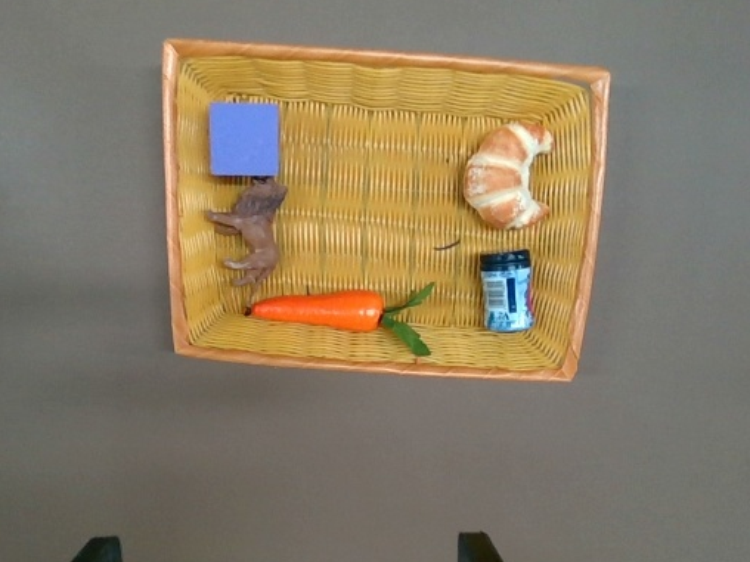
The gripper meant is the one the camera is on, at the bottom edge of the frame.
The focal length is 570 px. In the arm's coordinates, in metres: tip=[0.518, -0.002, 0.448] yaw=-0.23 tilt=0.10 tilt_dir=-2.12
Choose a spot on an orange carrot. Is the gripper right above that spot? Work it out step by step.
Orange carrot: at (353, 310)
Spot straight below the gripper: (327, 310)
Offset right in the image ≈ 0.025 m
Offset up in the image ≈ 0.001 m
Image right, in the arm's axes = (cos(yaw), sin(yaw)) = (cos(-0.23), sin(-0.23)) = (0.974, -0.228)
Image up, in the arm's axes = (-sin(yaw), cos(yaw)) = (0.228, 0.974)
Move = offset right × image right + offset up × image up = 0.025 × (0.974, -0.228) + 0.001 × (0.228, 0.974) = (0.025, -0.005) m
Target = tip + move = (0.518, -0.002) + (0.025, -0.005) = (0.543, -0.007) m
Distance to move = √(0.025² + (-0.005)²) = 0.025 m
Lined up (within 0.02 m)? 0.025 ≥ 0.02, so no
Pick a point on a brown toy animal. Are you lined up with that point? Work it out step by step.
Brown toy animal: at (259, 201)
Spot straight below the gripper: (327, 310)
Offset right in the image ≈ -0.064 m
Offset up in the image ≈ 0.105 m
Image right, in the arm's axes = (cos(yaw), sin(yaw)) = (cos(-0.23), sin(-0.23)) = (0.974, -0.228)
Image up, in the arm's axes = (-sin(yaw), cos(yaw)) = (0.228, 0.974)
Move = offset right × image right + offset up × image up = -0.064 × (0.974, -0.228) + 0.105 × (0.228, 0.974) = (-0.038, 0.117) m
Target = tip + move = (0.518, -0.002) + (-0.038, 0.117) = (0.480, 0.115) m
Distance to move = √((-0.038)² + 0.117²) = 0.123 m
Lined up (within 0.02 m)? 0.123 ≥ 0.02, so no
